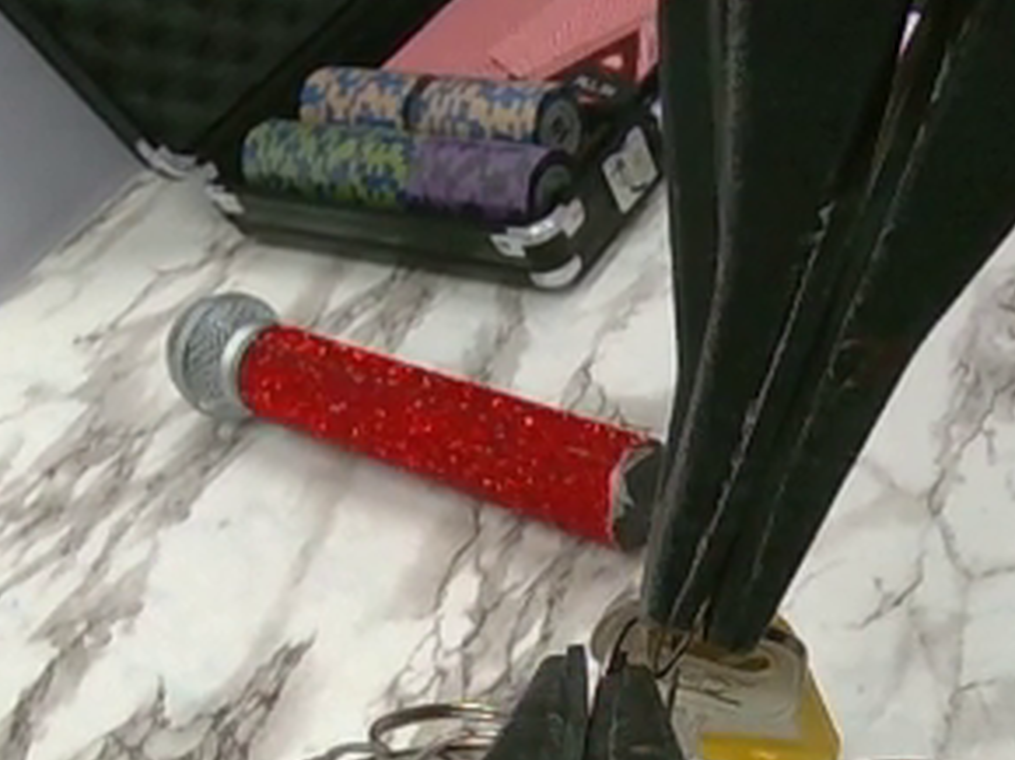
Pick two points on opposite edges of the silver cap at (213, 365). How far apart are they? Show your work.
True size ≈ 4.7 cm
Opposite edges: (201, 411), (232, 296)
Size in the image = sqrt((232 - 201)^2 + (411 - 296)^2) = 119 px
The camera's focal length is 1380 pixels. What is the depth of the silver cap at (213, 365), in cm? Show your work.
Depth = focal length * true size / size in the image = 1380 * 4.7 / 119 = 54.5 cm
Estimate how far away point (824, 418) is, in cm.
12.6
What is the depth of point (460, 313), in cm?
58.4
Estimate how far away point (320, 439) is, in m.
0.552
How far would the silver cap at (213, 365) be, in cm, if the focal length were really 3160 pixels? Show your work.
Depth = focal length * true size / size in the image = 3160 * 4.7 / 119 = 124.8 cm
